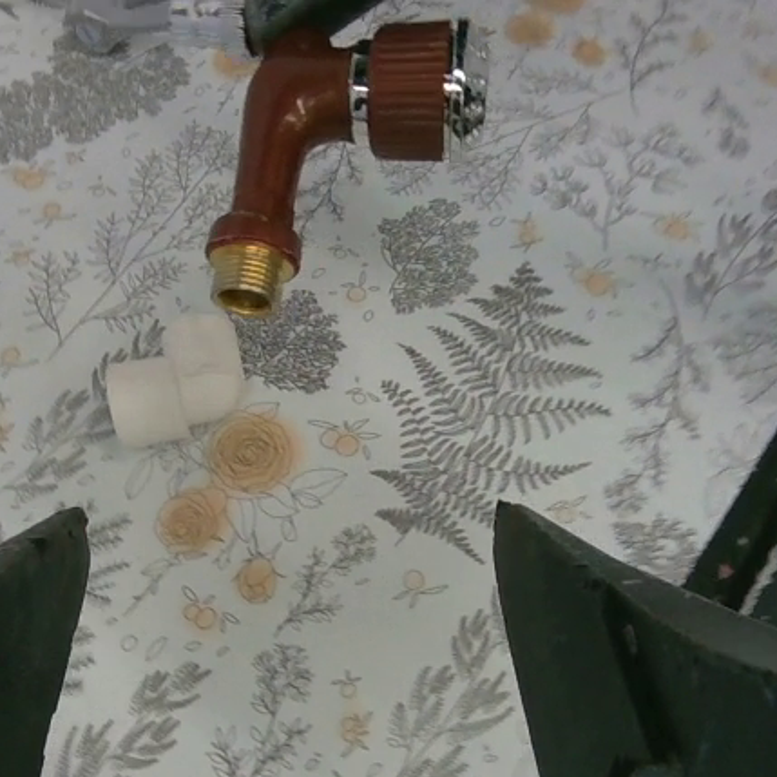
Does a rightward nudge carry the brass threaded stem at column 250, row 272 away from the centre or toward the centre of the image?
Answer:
toward the centre
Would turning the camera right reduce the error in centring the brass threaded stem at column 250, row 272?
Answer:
no
